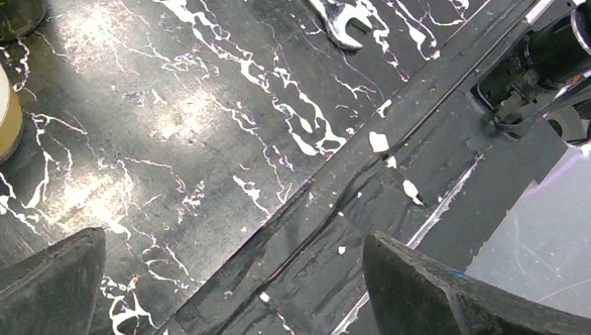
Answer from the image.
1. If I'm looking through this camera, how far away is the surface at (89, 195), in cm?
30.3 cm
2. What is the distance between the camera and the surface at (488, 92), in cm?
47.3 cm
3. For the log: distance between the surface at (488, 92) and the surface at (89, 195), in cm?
39.7 cm
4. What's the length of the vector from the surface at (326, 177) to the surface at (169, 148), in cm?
13.8 cm
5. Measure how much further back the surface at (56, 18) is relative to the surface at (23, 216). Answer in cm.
4.5 cm
